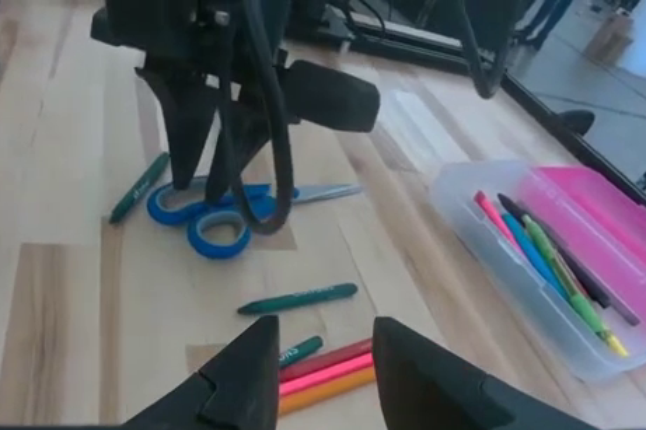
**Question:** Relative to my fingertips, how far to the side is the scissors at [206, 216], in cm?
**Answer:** About 6.5 centimeters to the left, I think.

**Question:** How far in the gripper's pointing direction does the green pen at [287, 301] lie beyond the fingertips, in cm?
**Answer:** About 16.3 centimeters, forward only.

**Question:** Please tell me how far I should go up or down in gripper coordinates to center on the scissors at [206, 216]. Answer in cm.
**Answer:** For the arm to point straight at the scissors at [206, 216], its up/down shift in the gripper's frame is 2.9 centimeters down.

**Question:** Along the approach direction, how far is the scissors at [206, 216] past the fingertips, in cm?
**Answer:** The scissors at [206, 216]: 20.5 centimeters.

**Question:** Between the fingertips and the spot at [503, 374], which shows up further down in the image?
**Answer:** In the image, the spot at [503, 374] appears further down.

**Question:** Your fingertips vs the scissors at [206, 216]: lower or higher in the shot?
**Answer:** In the shot, the fingertips appear lower than the scissors at [206, 216].

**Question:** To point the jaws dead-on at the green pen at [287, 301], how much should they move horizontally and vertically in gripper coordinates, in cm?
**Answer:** It's 0.9 centimeters to the left and 7.2 centimeters down.

